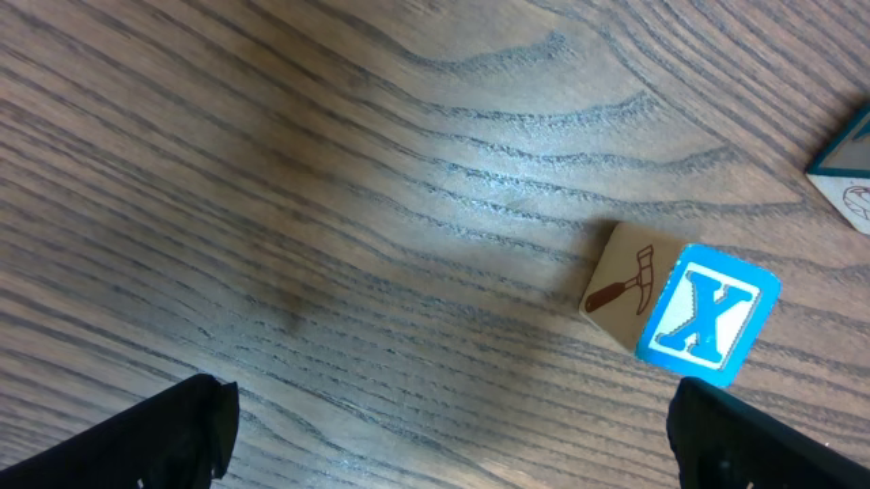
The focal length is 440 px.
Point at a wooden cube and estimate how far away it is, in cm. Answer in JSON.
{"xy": [681, 300], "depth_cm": 10.5}
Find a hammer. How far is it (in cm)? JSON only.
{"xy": [605, 296], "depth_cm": 12.4}
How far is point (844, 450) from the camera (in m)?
0.162
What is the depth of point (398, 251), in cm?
12.5
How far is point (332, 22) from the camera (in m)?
0.111
